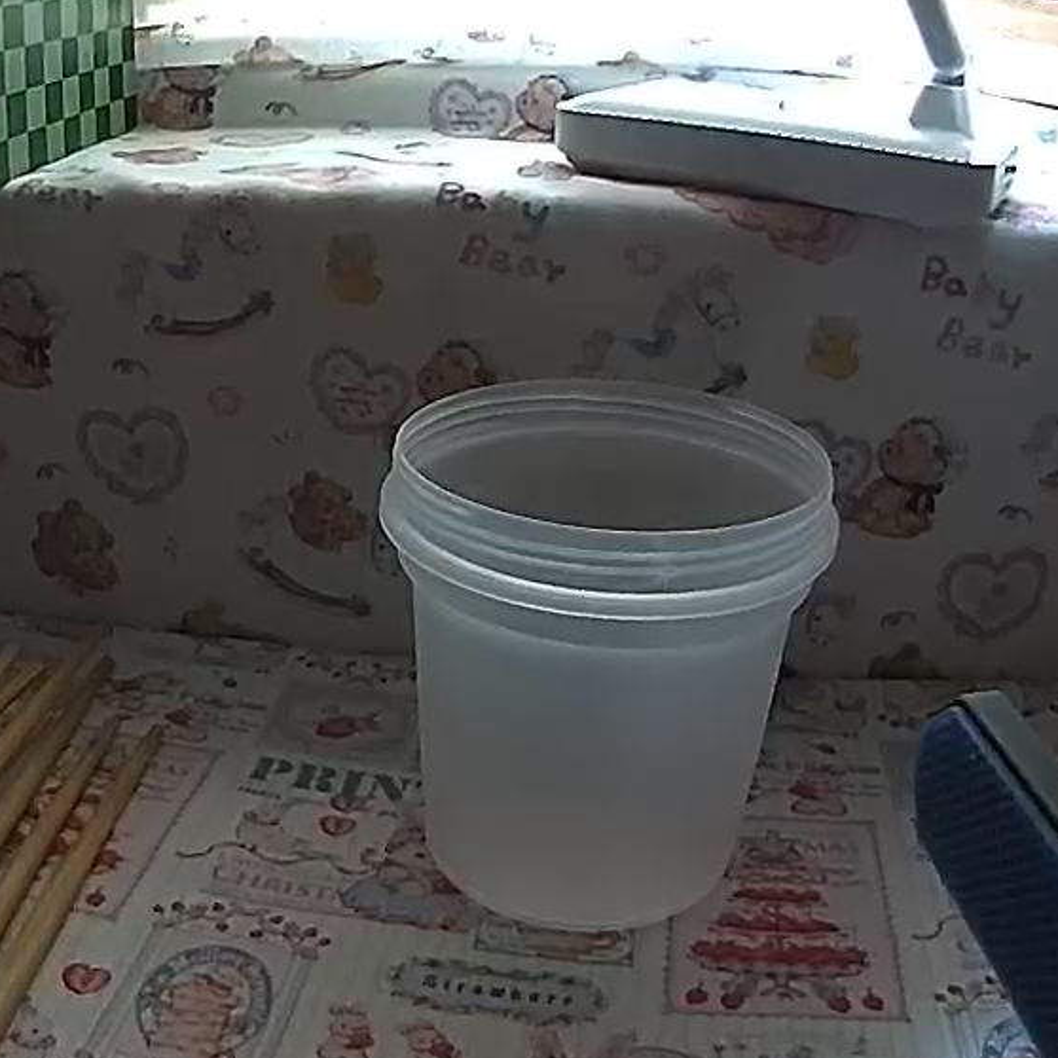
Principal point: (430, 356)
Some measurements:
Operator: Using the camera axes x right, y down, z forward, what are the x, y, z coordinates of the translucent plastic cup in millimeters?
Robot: (31, 34, 206)
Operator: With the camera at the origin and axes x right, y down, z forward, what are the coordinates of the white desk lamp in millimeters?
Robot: (118, -56, 281)
